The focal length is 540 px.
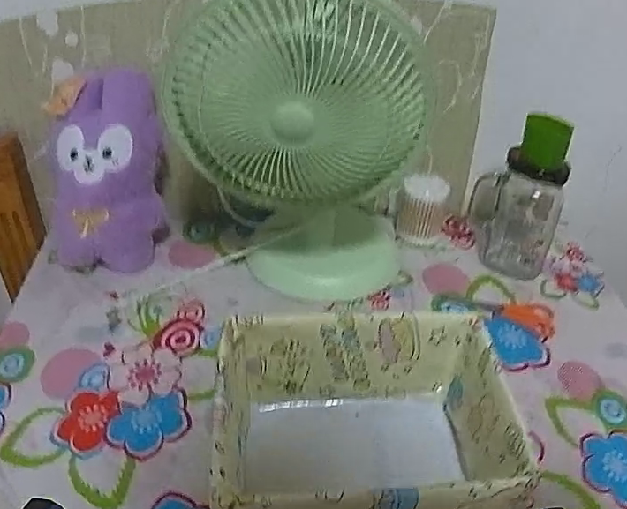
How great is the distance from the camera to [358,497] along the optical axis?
0.271 meters

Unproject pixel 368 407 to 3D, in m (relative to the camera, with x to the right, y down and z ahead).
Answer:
(0.046, 0.126, 0.433)

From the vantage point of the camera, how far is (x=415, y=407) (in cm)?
43.4

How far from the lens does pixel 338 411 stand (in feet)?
1.404

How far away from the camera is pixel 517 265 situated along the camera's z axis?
0.595 meters

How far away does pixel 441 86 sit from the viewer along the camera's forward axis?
2.041 feet

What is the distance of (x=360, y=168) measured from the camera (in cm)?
43.6

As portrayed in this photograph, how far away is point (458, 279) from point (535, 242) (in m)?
0.098

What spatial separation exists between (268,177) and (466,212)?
367mm

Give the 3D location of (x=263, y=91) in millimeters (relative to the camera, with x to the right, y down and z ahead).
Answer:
(-36, -122, 391)

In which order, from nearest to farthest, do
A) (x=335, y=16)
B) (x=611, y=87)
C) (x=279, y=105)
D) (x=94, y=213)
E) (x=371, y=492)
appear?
(x=371, y=492) < (x=335, y=16) < (x=279, y=105) < (x=94, y=213) < (x=611, y=87)

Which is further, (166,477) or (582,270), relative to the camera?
(582,270)

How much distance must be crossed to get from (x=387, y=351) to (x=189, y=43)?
0.926 feet

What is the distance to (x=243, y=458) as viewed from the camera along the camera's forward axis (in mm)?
368

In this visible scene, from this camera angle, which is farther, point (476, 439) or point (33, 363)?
point (33, 363)

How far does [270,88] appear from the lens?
389 millimetres

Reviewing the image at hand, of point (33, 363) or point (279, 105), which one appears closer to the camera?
point (279, 105)

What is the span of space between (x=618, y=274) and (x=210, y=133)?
71.8 centimetres

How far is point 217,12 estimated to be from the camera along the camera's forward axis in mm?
370

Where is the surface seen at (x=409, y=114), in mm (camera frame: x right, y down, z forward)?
(74, -111, 411)

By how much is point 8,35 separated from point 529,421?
67.8 centimetres

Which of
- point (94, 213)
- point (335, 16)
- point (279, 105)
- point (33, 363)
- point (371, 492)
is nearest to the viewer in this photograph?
point (371, 492)

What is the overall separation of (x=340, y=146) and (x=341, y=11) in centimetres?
10.7
